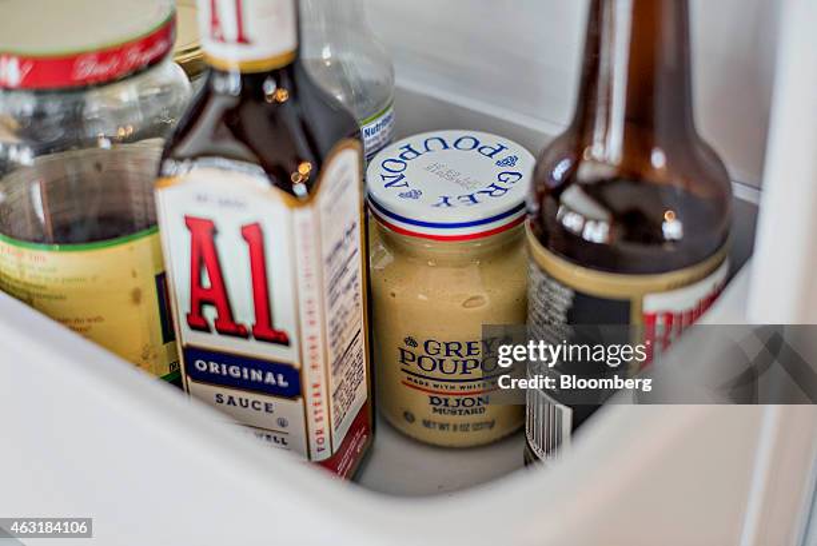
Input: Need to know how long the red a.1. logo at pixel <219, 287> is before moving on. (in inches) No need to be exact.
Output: 2 inches.
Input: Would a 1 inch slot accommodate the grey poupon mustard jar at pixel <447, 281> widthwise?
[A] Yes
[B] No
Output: B
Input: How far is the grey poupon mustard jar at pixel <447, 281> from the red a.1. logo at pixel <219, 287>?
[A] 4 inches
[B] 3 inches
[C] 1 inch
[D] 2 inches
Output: A
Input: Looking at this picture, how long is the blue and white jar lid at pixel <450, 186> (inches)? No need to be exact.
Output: 2 inches.
